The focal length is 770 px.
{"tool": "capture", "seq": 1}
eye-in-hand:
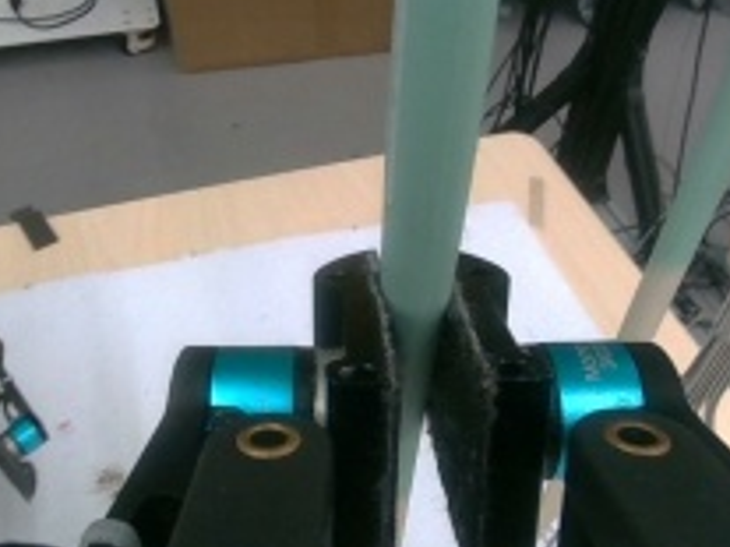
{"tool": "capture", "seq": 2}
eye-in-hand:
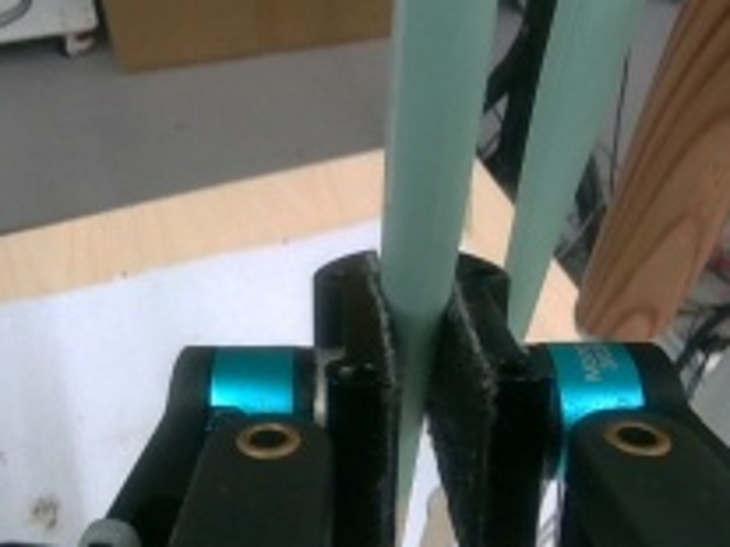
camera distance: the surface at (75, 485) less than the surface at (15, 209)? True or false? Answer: True
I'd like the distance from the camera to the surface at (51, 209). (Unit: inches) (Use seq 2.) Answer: About 60in
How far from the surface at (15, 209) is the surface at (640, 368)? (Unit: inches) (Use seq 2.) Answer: About 64in
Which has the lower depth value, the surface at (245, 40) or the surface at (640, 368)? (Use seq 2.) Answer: The surface at (640, 368)
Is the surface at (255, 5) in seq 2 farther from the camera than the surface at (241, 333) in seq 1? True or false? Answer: True
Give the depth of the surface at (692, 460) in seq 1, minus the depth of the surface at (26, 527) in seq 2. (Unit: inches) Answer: -14in
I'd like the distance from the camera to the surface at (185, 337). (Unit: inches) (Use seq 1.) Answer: About 21in
